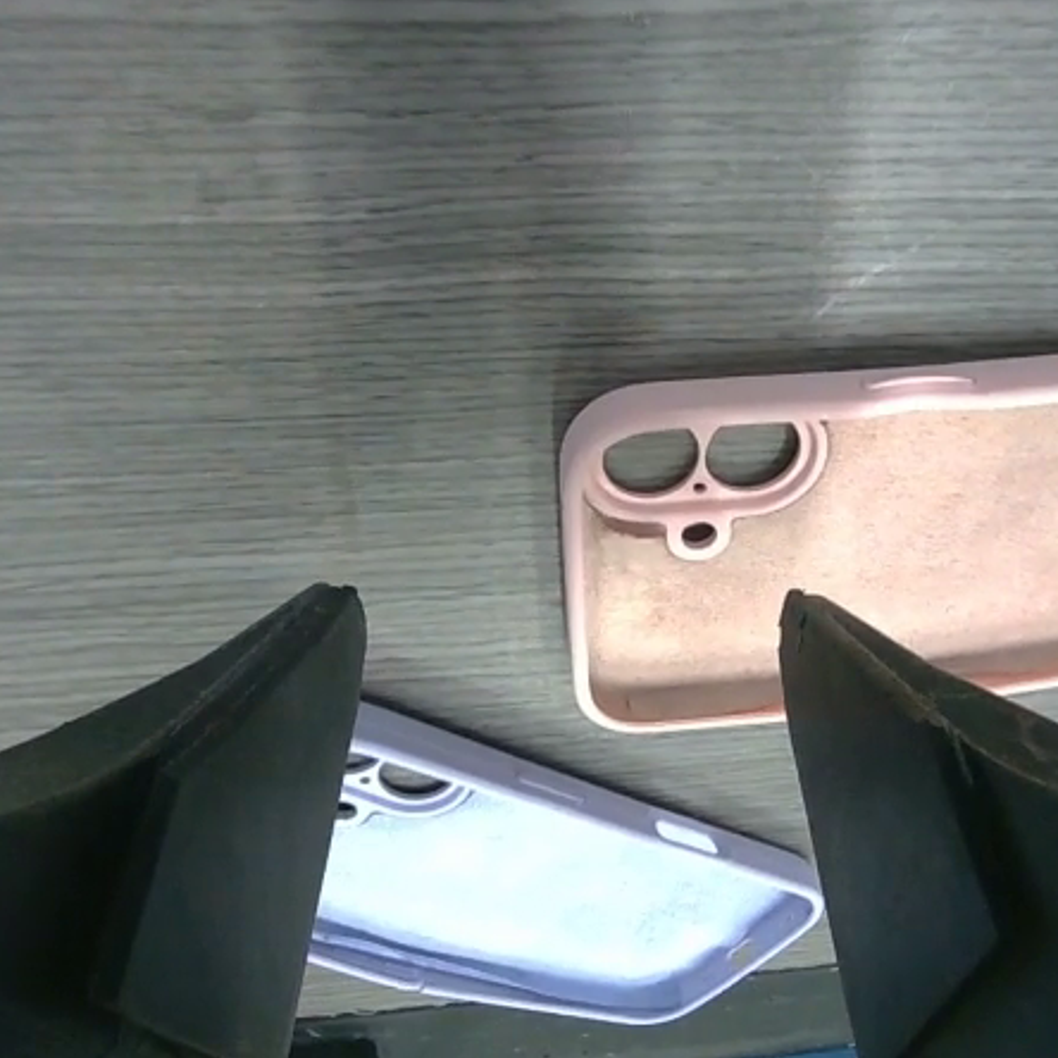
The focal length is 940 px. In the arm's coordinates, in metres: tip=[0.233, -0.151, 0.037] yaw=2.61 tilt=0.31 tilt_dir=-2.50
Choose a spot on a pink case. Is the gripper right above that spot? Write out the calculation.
Pink case: pixel (1047, 520)
Going straight down, the gripper lands at: (559, 554)
Offset right in the picture ≈ 0.094 m
Offset up in the picture ≈ -0.004 m
Picture right, in the arm's axes = (cos(yaw), sin(yaw)) = (cos(2.61), sin(2.61)) = (-0.862, 0.507)
Picture up, in the arm's axes = (-sin(yaw), cos(yaw)) = (-0.507, -0.862)
Move = offset right × picture right + offset up × picture up = 0.094 × (-0.862, 0.507) + (-0.004) × (-0.507, -0.862) = (-0.079, 0.051) m
Target = tip + move = (0.233, -0.151) + (-0.079, 0.051) = (0.154, -0.100) m
Distance to move = √((-0.079)² + 0.051²) = 0.094 m
Lined up (within 0.02 m)? 0.094 ≥ 0.02, so no
